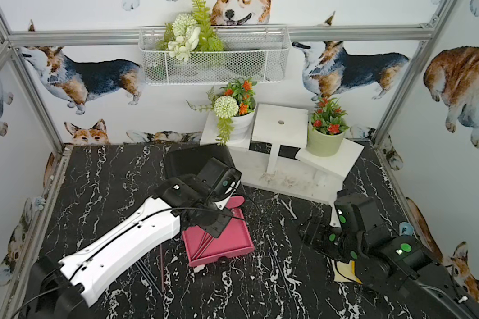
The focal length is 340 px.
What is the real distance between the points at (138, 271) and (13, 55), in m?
0.706
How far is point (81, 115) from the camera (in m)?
1.167
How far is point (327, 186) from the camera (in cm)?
109.9
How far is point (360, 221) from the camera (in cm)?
58.2
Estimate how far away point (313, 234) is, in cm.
68.5
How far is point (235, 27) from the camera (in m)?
0.956
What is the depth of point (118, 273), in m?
0.485
